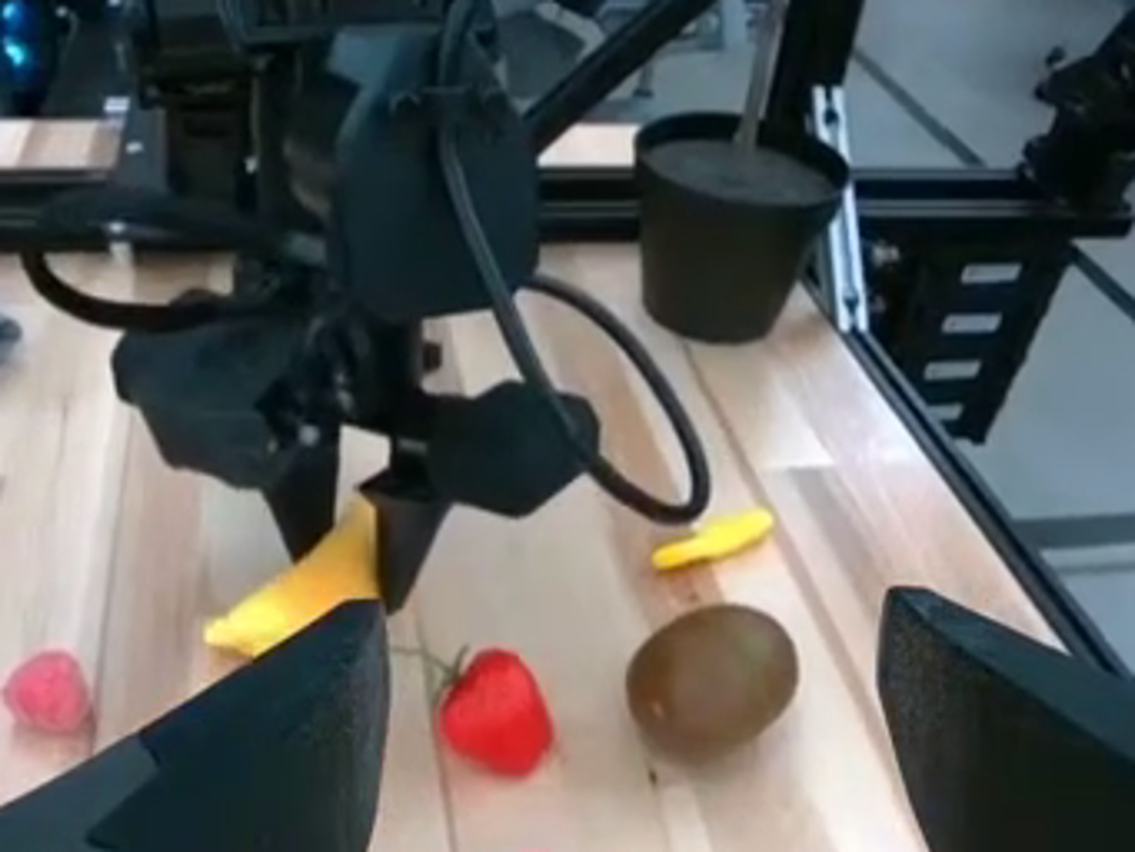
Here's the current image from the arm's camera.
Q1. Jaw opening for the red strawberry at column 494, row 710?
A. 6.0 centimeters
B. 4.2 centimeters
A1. B

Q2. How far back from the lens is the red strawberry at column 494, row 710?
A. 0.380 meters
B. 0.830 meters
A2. A

